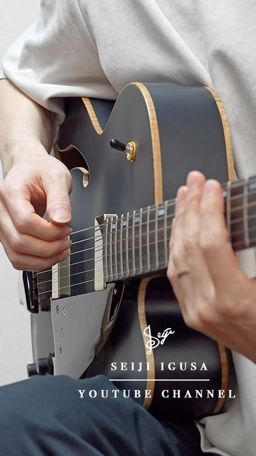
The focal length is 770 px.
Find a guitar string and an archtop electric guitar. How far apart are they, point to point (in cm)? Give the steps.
Guitar string: at (110, 243), depth ≈ 72.1 cm
Archtop electric guitar: at (134, 245), depth ≈ 67.7 cm
Difference in the image plane ≈ 2.2 cm
Depth difference = 72.1 - 67.7 = 4.4 cm
Straight-line distance = √(difference in the image plane² + depth difference²) = √(2.2² + 4.4²) = 4.9 cm
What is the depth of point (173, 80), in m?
0.771
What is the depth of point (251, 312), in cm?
55.1
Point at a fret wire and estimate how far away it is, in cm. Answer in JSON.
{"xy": [245, 216], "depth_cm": 54.3}
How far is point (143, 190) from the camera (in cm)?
70.6
